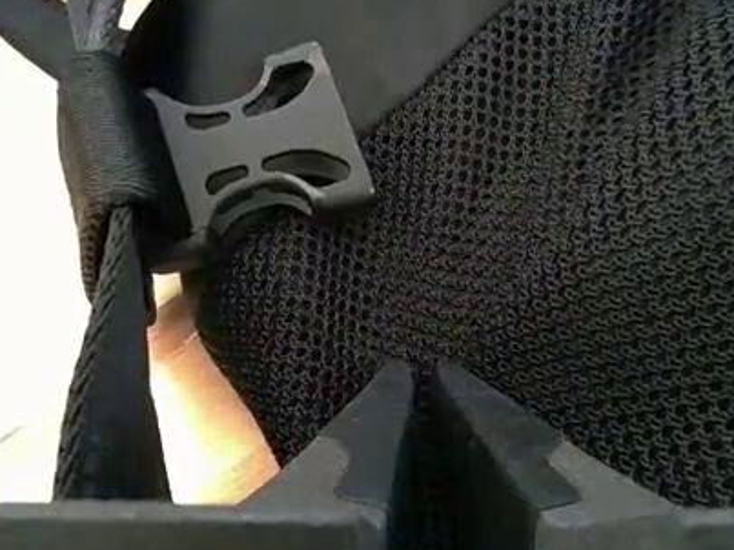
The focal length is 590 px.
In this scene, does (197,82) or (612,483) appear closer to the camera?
(612,483)

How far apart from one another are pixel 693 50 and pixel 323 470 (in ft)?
0.34

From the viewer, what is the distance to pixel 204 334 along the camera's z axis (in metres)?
0.12

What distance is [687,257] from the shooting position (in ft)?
0.34

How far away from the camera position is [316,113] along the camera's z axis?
114mm

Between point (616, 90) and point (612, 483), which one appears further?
point (616, 90)

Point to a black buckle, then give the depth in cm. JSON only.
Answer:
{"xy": [265, 135], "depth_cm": 11.2}

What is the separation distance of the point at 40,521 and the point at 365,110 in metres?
0.10

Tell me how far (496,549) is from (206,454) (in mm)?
69

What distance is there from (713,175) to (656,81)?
2.1 centimetres

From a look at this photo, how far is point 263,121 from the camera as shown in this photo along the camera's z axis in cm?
11.3

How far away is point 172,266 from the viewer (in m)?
0.11

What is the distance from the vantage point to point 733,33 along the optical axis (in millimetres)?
109

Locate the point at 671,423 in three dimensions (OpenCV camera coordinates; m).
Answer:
(0.052, 0.025, 0.099)

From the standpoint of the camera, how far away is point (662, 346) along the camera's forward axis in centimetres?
10.1

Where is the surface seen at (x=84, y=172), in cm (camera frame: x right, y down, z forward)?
(-4.6, -1.7, 9.6)

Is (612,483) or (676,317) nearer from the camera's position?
(612,483)

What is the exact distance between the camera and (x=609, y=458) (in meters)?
0.10
